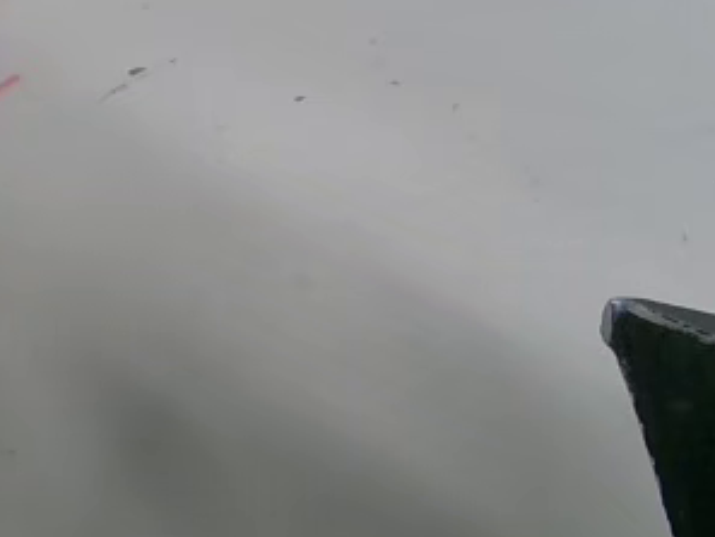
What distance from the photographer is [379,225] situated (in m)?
0.187

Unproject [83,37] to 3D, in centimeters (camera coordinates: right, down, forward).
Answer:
(-6.7, -5.7, 22.1)

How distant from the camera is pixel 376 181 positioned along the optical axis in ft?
0.644

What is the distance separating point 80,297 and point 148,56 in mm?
78

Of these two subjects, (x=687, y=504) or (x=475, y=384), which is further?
(x=475, y=384)

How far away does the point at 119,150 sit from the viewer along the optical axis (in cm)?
19.3

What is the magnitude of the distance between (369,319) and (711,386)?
86 mm

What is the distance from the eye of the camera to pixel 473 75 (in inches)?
8.93

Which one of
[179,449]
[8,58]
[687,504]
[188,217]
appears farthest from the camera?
[8,58]

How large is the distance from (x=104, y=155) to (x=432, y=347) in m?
0.079

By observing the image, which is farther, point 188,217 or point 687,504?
point 188,217

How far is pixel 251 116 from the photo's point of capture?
20.6 centimetres

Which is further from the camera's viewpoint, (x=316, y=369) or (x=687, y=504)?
(x=316, y=369)

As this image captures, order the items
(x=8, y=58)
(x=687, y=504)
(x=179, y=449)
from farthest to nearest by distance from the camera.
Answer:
(x=8, y=58) → (x=179, y=449) → (x=687, y=504)

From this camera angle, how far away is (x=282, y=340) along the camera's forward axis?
164 millimetres

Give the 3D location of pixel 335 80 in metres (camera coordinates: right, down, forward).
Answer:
(-0.006, -0.044, 0.219)

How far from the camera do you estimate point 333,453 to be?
150 millimetres

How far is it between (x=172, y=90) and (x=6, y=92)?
38 mm

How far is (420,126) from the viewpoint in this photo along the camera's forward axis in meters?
0.211

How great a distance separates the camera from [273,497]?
5.60 inches

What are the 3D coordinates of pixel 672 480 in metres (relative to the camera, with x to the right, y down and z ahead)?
(0.030, 0.020, 0.096)

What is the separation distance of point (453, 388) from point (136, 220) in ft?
0.223
